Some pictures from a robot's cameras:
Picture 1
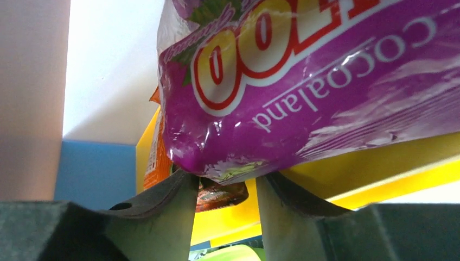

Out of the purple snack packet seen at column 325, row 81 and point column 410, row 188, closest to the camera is the purple snack packet seen at column 325, row 81.
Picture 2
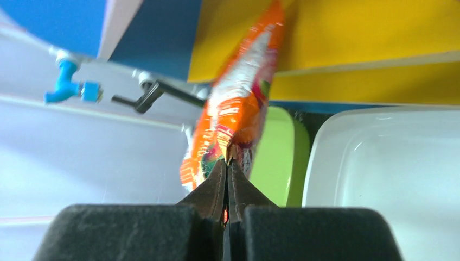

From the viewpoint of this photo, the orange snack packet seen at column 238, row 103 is 5.8 in away.
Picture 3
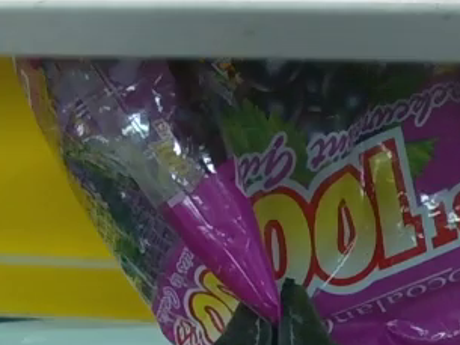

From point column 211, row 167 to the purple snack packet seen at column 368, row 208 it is 1.6 in.
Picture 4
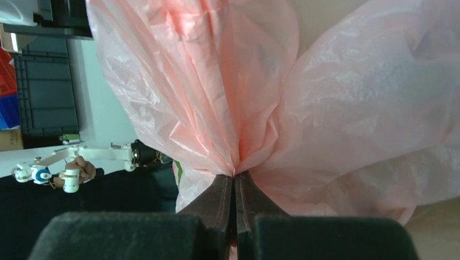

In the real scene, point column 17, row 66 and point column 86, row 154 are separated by 62.9 in, point to point.
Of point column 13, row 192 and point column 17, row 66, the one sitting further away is point column 17, row 66.
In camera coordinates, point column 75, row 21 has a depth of 14.6 in.
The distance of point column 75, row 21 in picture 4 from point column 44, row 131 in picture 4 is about 75.4 in.
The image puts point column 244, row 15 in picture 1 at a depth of 2.8 in.
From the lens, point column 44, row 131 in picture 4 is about 74.7 in away.
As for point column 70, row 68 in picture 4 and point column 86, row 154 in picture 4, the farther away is point column 70, row 68 in picture 4.
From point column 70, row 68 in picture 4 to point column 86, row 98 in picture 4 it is 10.9 in.
